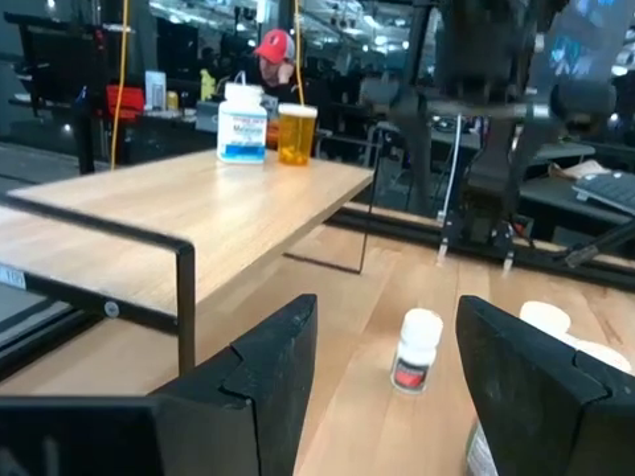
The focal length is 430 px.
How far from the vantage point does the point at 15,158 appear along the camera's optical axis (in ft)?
11.478

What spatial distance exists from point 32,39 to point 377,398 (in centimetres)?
246.5

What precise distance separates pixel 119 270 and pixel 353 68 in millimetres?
3103

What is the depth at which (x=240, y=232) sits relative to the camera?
0.970 ft

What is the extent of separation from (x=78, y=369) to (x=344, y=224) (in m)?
0.486

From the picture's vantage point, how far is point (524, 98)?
31.0 centimetres

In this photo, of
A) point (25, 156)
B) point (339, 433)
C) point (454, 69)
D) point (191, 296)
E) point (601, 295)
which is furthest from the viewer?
point (25, 156)

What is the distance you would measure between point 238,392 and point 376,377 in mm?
350

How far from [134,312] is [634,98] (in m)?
3.474

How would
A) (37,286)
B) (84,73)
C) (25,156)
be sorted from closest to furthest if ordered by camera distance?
(37,286), (84,73), (25,156)

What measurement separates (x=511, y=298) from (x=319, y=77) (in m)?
2.847

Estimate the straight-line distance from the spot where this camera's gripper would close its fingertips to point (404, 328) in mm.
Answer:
274

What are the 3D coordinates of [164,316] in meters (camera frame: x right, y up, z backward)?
(-0.067, -0.035, -0.193)

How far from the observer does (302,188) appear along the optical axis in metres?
0.426

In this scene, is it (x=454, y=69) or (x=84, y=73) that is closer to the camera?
(x=454, y=69)

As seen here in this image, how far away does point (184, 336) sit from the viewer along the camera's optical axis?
193mm

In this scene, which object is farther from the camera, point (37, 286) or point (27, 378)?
point (27, 378)

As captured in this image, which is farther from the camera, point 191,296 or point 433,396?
point 433,396

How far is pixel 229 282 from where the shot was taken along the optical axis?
9.01 inches

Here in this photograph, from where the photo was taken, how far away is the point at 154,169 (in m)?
0.414

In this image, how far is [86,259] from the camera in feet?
0.757

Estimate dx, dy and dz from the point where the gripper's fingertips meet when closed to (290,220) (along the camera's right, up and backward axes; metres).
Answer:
(-0.039, 0.034, -0.222)

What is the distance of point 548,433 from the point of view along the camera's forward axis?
0.062 metres

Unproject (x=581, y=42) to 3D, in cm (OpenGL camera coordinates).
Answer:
(56.2, 41.7, -86.8)

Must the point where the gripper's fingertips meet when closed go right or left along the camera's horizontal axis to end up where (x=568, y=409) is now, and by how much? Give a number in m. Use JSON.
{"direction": "right", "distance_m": 0.017}

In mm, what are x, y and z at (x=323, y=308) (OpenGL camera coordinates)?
(8, -81, -494)

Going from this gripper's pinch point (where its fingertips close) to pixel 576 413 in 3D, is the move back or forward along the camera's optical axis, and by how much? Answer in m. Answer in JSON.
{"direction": "back", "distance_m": 0.053}
